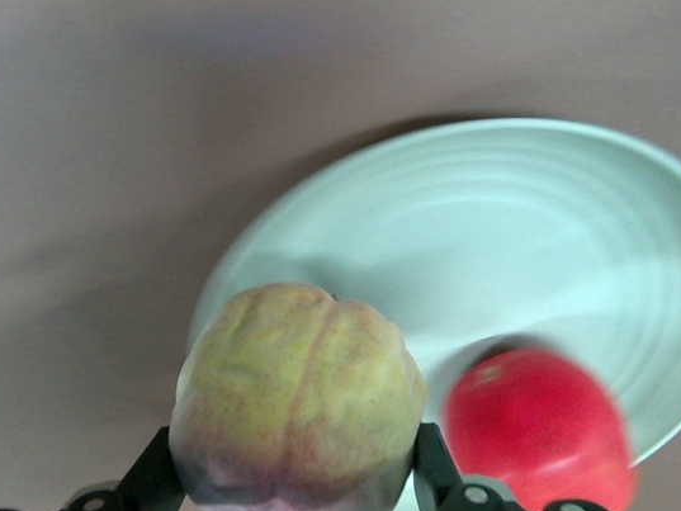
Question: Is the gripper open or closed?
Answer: Partly open, around a fruit

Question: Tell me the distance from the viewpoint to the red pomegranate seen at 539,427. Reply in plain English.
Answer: Measured from the camera, the red pomegranate seen at 539,427 is 19.4 centimeters away.

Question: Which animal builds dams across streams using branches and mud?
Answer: Beavers build dams from branches and mud.

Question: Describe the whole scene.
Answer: A black gripper holds a yellow-green and reddish fruit that looks like a peach near the edge of a pale green plate. A shiny red round fruit sits at the lower right of the plate. The plate rests on a plain grey-brown surface, and the picture is a little blurry.

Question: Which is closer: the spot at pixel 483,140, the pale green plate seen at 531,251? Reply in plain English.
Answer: Between the pale green plate seen at 531,251 and the spot at pixel 483,140, the nearer to the camera turns out to be the spot at pixel 483,140.

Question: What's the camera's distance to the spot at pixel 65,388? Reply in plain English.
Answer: The spot at pixel 65,388 lies at roughly 23.9 centimeters from the camera.

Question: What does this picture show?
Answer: It shows a gripper holding a peach-like fruit by a pale green plate with a red fruit on it.

